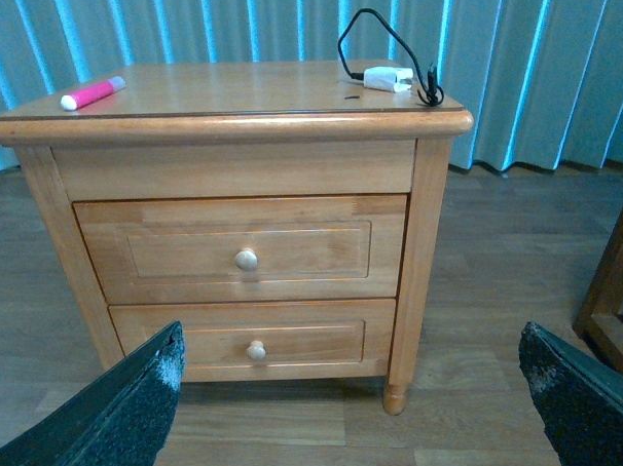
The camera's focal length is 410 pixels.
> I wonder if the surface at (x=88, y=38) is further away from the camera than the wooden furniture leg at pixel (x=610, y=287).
Yes
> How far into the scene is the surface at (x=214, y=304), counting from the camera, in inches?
Approx. 20.7 in
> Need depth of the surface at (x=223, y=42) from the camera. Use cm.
Approx. 140.4 cm
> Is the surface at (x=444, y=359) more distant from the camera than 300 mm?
Yes
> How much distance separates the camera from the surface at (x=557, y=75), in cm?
Approx. 142.8 cm
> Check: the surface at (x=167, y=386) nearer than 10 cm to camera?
Yes
